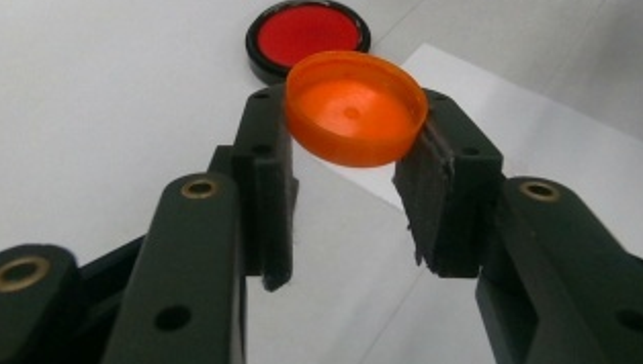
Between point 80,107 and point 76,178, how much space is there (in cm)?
4.7

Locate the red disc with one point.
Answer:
[308, 35]

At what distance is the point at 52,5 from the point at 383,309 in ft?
0.92

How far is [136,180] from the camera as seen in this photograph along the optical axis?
204 mm

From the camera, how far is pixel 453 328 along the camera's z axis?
167mm

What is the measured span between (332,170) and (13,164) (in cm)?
15.3

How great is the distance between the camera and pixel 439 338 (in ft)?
0.54

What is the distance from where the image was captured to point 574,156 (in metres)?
0.21

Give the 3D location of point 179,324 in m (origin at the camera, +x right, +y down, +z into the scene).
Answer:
(-0.017, 0.017, 0.054)

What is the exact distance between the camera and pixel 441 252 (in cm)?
8.5

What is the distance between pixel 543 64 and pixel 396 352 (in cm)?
18.1

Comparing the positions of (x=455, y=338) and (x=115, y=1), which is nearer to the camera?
(x=455, y=338)

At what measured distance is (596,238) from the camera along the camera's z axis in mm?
65

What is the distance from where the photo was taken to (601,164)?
0.21 meters

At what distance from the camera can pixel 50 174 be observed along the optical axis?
206 mm

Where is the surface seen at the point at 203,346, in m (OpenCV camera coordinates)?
(-0.013, 0.018, 0.048)

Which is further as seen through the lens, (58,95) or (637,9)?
(637,9)

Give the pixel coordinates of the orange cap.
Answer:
(355, 107)

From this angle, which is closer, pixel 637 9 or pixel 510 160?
pixel 510 160
